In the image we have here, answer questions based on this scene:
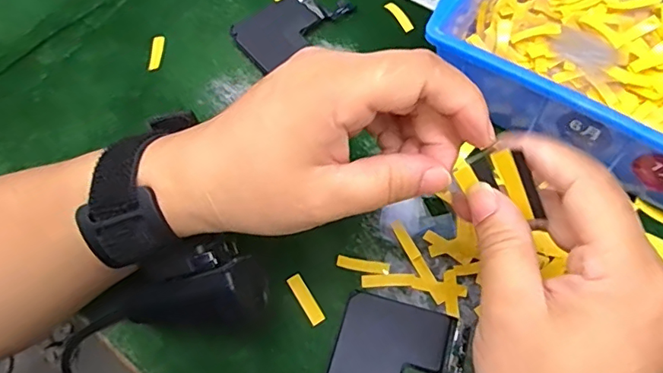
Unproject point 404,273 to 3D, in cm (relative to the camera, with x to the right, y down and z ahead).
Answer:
(4.0, 4.8, 28.2)

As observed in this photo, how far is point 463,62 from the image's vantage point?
277 mm

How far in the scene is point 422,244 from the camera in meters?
0.29

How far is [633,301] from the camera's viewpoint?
0.495ft

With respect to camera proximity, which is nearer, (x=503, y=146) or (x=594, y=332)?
(x=594, y=332)

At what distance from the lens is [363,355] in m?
0.26

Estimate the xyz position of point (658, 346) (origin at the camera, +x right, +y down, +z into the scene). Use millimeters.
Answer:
(98, 48, 151)

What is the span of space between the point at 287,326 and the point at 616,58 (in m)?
0.24

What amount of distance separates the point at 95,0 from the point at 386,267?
0.30 meters

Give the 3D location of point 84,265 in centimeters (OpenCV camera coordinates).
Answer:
(-10.9, 3.5, 23.0)

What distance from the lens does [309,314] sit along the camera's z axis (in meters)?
0.28

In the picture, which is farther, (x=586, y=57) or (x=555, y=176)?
(x=586, y=57)

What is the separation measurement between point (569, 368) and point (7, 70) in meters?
0.39

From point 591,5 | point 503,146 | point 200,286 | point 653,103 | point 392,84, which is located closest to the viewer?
point 392,84

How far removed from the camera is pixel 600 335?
5.93 inches

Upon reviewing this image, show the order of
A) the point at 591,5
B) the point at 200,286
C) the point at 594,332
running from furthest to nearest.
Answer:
the point at 591,5
the point at 200,286
the point at 594,332

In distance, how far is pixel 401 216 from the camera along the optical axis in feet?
0.97

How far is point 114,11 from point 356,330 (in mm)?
297

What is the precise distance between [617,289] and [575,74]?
0.596 feet

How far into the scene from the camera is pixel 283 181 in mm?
184

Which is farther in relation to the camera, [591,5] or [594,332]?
[591,5]

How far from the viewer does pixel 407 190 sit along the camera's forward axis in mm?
197

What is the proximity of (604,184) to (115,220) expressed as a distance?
0.18 metres
